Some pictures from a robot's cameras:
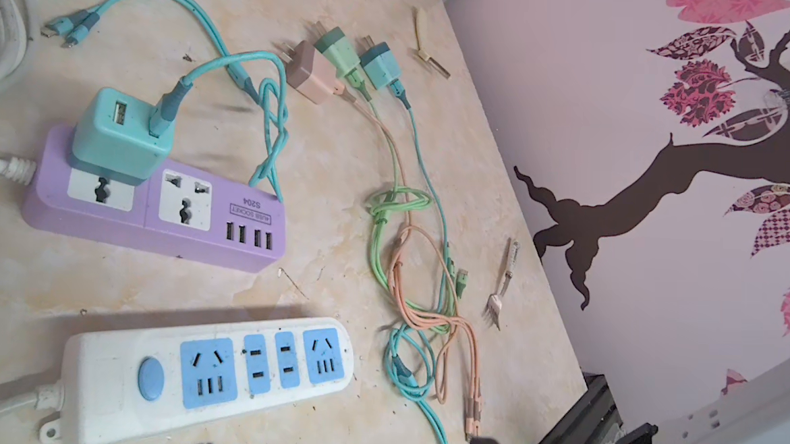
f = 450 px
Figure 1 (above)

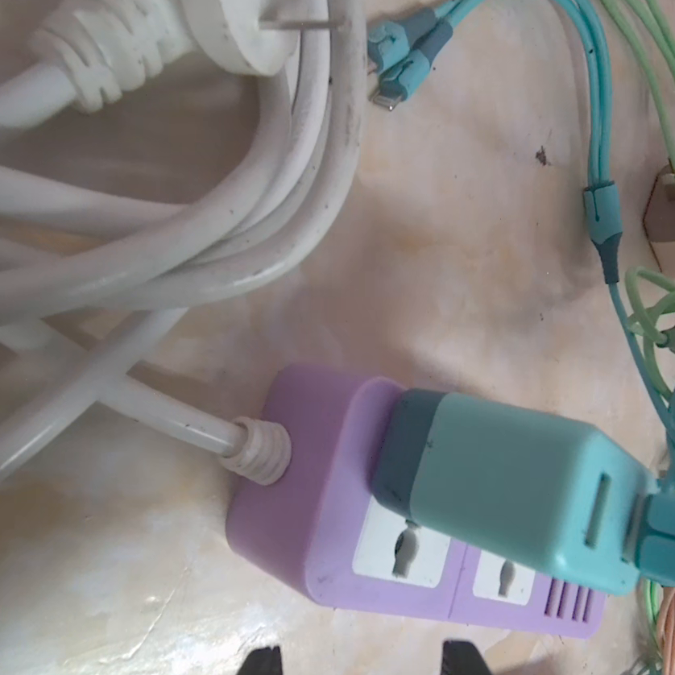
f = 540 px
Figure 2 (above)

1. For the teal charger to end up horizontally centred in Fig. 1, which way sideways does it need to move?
right
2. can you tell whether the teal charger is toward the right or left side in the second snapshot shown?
right
